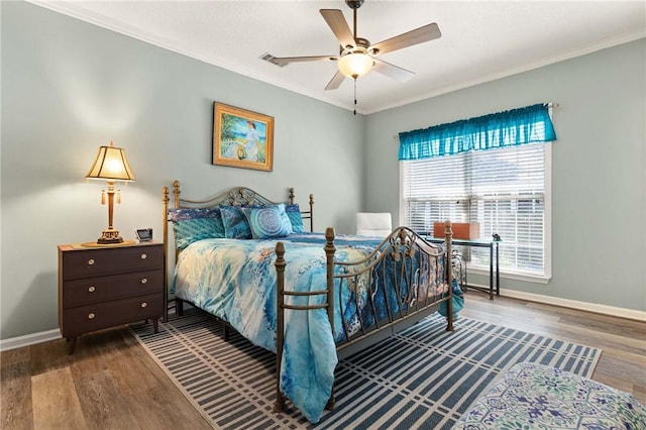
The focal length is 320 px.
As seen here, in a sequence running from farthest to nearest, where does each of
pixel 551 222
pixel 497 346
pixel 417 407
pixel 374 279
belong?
1. pixel 551 222
2. pixel 497 346
3. pixel 374 279
4. pixel 417 407

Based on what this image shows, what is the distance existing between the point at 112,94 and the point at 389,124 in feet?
12.4

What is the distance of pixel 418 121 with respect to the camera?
4785mm

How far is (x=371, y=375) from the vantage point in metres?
2.02

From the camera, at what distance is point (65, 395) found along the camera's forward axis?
1796 mm

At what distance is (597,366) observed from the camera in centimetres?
214

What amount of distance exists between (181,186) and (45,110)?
1192mm

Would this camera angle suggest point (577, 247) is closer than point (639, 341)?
No

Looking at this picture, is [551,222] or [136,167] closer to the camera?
[136,167]

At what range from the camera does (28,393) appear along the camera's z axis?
1803mm

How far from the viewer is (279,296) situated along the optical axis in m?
1.65

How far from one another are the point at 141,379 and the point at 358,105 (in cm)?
458

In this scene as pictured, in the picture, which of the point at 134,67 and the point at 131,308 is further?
the point at 134,67

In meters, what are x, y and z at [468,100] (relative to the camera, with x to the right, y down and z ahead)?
(1.95, -1.53, 4.26)

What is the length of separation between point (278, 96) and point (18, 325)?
3.45m

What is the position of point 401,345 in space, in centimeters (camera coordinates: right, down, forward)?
(61, 101, 246)

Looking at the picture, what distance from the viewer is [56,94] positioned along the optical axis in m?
2.60

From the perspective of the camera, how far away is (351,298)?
1843 mm

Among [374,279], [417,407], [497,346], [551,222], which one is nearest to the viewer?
[417,407]

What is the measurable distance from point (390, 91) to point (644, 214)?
314 cm

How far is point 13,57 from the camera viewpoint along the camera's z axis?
2.41 meters

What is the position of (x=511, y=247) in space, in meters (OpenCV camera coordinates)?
(2.34, 0.41, 3.94)

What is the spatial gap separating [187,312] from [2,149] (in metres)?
2.00
